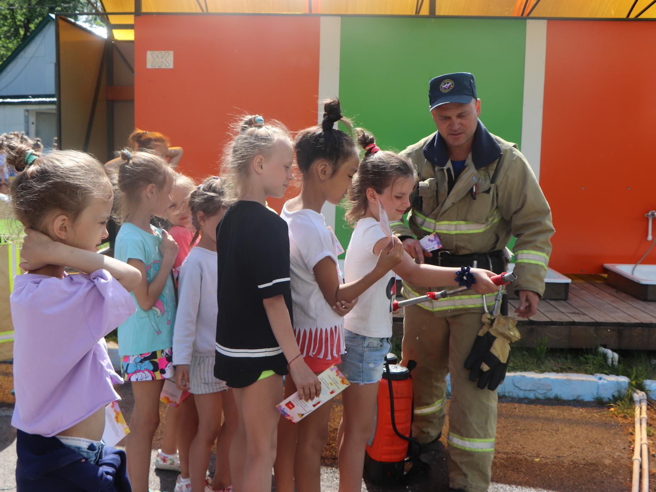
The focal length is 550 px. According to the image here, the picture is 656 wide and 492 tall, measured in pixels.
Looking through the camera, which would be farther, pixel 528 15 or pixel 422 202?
pixel 528 15

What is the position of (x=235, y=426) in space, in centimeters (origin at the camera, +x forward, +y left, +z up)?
(259, 44, -85)

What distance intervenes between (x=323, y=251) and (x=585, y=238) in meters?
5.05

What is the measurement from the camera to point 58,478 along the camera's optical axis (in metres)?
1.56

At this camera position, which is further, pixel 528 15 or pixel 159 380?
pixel 528 15

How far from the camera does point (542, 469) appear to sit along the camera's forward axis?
3.27m

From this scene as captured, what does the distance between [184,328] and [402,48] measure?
4.61 m

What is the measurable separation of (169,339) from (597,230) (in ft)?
17.5

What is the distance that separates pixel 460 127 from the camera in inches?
119

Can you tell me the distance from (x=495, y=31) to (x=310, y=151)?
4.59m

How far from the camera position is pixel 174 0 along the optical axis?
6489 millimetres

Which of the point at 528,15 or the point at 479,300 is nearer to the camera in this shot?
the point at 479,300

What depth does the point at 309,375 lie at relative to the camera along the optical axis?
80.0 inches

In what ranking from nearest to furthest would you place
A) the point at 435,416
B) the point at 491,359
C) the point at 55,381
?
1. the point at 55,381
2. the point at 491,359
3. the point at 435,416

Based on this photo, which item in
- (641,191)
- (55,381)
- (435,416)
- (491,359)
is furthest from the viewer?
(641,191)

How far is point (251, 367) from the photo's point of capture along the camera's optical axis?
81.0 inches

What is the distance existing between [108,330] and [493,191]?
216cm

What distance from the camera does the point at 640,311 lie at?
5028 mm

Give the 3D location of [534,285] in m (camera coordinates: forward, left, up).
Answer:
(2.96, -1.08, -0.21)

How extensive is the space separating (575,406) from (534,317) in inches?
31.2

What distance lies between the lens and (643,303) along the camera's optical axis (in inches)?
211

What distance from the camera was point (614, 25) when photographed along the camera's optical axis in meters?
6.11

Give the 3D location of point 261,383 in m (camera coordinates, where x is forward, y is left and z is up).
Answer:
(2.09, 0.26, -0.52)
